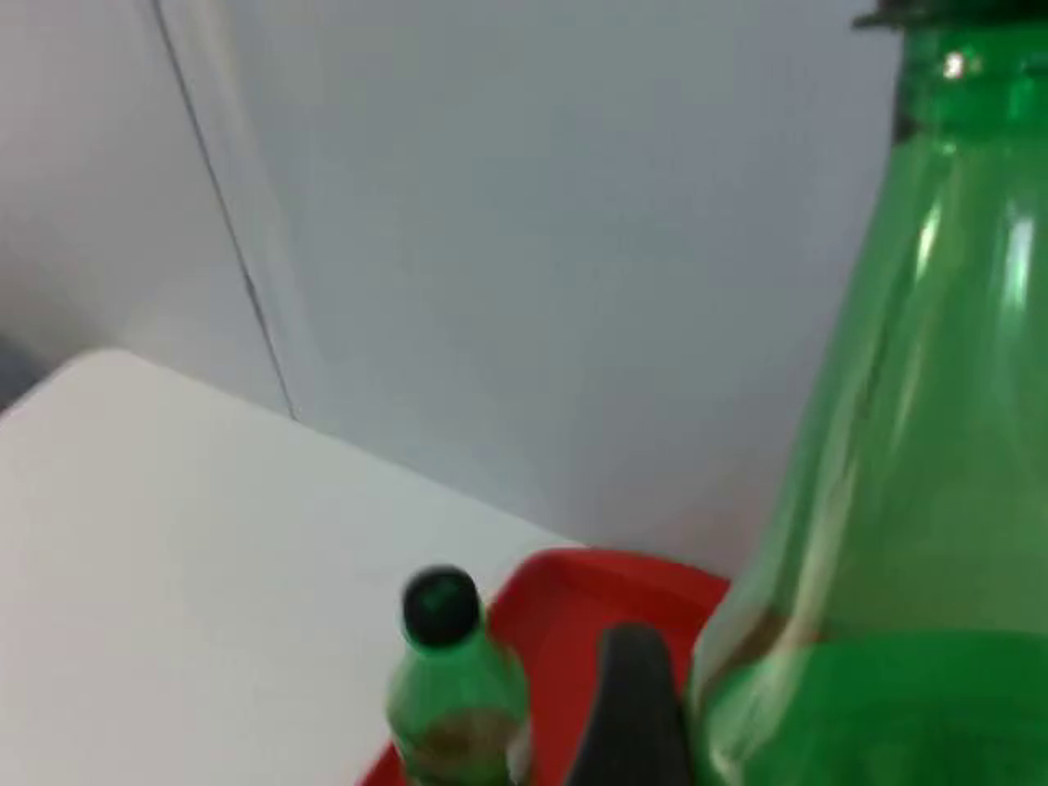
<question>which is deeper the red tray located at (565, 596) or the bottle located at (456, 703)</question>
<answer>the red tray</answer>
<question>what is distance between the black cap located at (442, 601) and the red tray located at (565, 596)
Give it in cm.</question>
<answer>28cm</answer>
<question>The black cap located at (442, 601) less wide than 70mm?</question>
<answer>yes</answer>
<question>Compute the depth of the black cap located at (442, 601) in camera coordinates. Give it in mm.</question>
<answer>368mm</answer>
